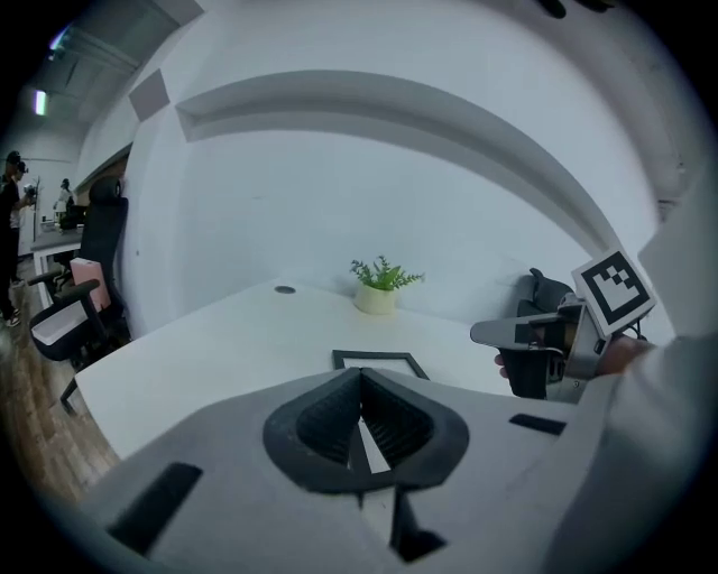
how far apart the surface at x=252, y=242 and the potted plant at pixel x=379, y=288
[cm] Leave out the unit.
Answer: 51.3
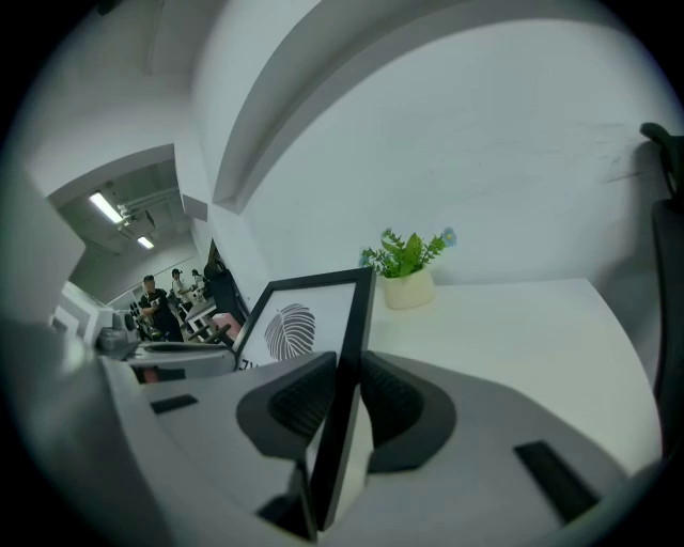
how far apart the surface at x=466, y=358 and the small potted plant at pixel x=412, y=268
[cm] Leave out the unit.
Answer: 21.6
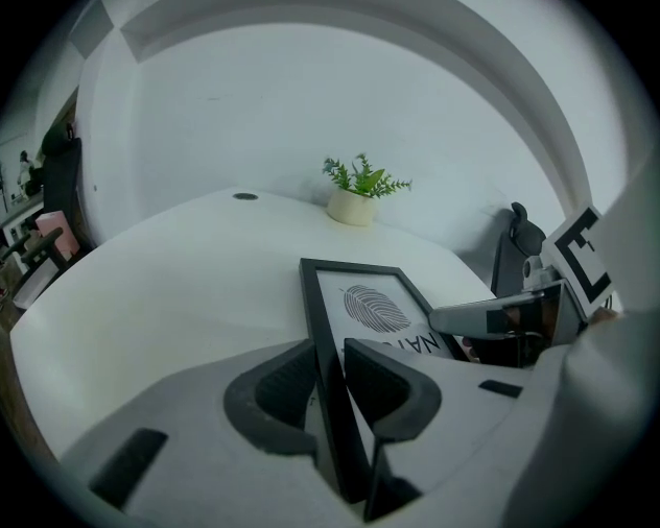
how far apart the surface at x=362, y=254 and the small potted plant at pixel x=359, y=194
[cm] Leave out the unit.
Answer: 19.5
